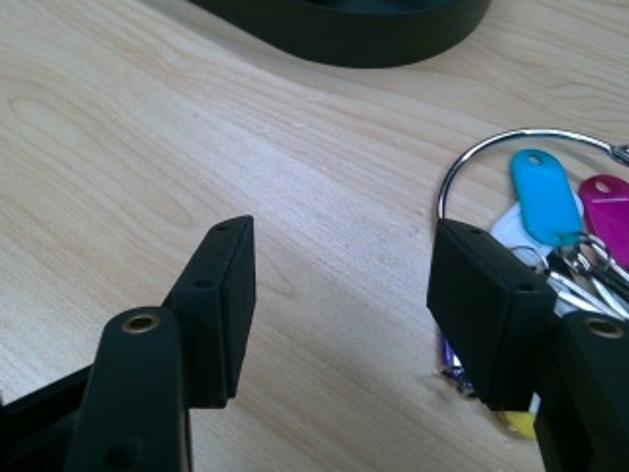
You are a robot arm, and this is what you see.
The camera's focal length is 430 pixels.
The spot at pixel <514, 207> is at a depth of 7 inches.
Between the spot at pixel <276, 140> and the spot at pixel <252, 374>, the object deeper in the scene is the spot at pixel <276, 140>.
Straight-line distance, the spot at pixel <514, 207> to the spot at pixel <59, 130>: 7 inches.
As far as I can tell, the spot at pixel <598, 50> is 8 inches from the camera.
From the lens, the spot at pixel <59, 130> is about 7 inches away.
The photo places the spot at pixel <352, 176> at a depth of 7 inches.
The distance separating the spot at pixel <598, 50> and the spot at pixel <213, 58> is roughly 8 inches.
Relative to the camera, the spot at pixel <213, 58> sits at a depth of 8 inches.
